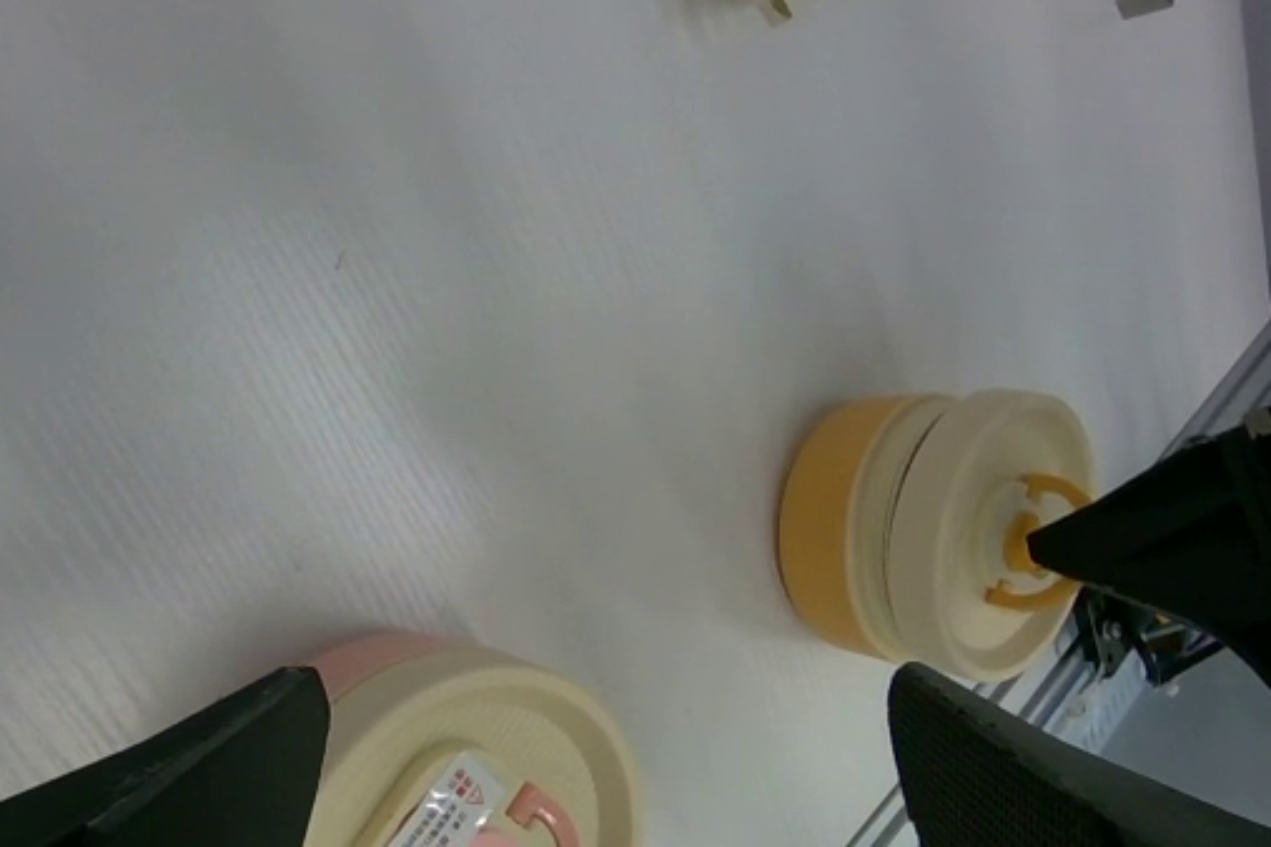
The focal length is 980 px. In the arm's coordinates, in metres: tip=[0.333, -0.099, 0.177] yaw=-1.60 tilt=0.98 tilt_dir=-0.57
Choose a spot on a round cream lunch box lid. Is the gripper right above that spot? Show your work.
Round cream lunch box lid: pixel (437, 702)
Going straight down, the gripper lands at: (252, 598)
Gap right in the image ≈ 0.029 m
Gap up in the image ≈ -0.024 m
Image right, in the arm's axes = (cos(yaw), sin(yaw)) = (cos(-1.60), sin(-1.60)) = (-0.029, -1.000)
Image up, in the arm's axes = (-sin(yaw), cos(yaw)) = (1.000, -0.029)
Move = gap right * image right + gap up * image up = 0.029 * (-0.029, -1.000) + (-0.024) * (1.000, -0.029) = (-0.025, -0.028) m
Goal = tip + move = (0.333, -0.099) + (-0.025, -0.028) = (0.308, -0.127) m
Distance to move = sqrt((-0.025)^2 + (-0.028)^2) = 0.038 m
Lined up (within 0.02 m)? 0.038 >= 0.02, so no
